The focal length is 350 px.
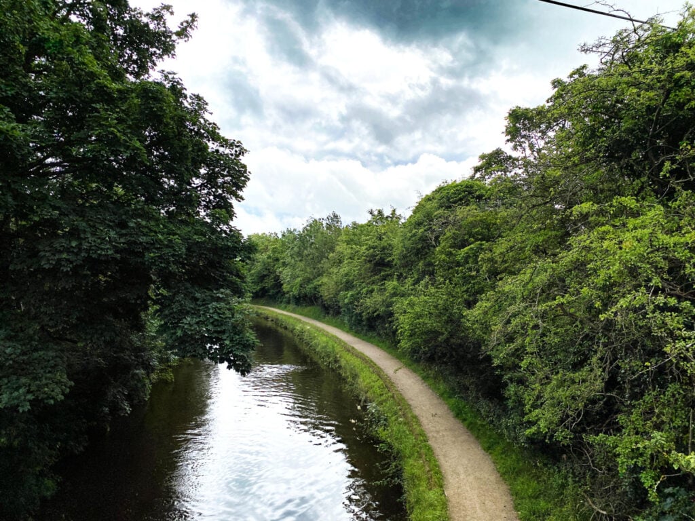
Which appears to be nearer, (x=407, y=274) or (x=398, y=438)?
(x=398, y=438)

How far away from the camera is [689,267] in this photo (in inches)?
189

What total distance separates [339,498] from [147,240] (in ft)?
27.9

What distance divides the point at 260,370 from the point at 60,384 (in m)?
15.6

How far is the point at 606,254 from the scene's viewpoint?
6.03m

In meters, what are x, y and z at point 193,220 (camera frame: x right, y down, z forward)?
(-4.42, -1.15, 9.98)

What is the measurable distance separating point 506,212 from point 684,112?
222 inches

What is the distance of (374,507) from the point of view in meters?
9.27

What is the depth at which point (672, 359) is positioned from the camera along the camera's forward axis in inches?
182

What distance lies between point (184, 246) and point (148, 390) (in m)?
10.2

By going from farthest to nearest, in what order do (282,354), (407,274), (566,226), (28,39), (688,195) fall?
(282,354) > (407,274) > (566,226) > (28,39) > (688,195)

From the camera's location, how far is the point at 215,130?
35.5 ft

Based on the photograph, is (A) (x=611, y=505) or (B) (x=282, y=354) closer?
(A) (x=611, y=505)

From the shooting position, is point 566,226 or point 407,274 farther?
point 407,274

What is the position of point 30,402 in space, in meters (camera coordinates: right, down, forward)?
(-7.21, 3.23, 7.93)

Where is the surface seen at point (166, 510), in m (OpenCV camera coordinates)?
(-4.64, 6.42, 8.95)

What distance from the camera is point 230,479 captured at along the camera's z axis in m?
10.6

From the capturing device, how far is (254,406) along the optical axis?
16.3 metres

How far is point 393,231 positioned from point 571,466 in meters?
19.6

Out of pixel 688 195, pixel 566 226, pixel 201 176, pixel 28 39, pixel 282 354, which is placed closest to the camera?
pixel 688 195

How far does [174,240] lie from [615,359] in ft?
32.3

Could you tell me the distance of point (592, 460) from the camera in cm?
743

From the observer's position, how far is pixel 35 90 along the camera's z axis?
6906 mm
